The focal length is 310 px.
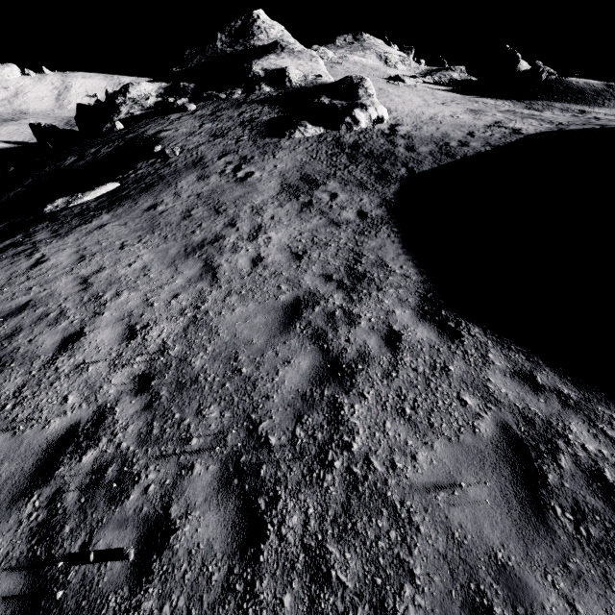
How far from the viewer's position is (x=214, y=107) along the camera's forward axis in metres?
24.6

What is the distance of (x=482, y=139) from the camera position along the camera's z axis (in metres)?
15.3

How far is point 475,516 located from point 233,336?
4.20 meters

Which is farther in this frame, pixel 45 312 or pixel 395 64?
pixel 395 64

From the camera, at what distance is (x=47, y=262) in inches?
321

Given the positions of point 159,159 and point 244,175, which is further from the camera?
point 159,159

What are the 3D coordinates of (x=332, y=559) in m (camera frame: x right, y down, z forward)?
(0.25, 2.46, 3.00)

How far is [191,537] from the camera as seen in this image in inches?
128

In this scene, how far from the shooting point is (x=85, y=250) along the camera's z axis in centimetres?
869

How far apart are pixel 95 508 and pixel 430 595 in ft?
12.0

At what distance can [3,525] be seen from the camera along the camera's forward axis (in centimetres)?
345

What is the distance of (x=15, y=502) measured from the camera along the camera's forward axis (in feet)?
11.9

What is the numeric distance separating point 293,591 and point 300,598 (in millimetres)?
79

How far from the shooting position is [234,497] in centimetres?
350

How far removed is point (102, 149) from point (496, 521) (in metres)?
25.5

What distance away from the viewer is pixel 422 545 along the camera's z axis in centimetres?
301

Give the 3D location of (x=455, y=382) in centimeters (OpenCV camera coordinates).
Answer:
(216, 110, 447)

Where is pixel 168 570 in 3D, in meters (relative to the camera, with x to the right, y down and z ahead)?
(-1.38, 2.61, 3.05)

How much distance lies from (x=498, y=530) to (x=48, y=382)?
6.39 metres

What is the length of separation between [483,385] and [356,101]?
20.4 meters

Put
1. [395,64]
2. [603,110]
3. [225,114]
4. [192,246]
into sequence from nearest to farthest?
[192,246] → [225,114] → [603,110] → [395,64]

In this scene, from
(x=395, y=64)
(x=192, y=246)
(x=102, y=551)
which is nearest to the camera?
(x=102, y=551)

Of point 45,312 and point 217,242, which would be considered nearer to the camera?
point 45,312
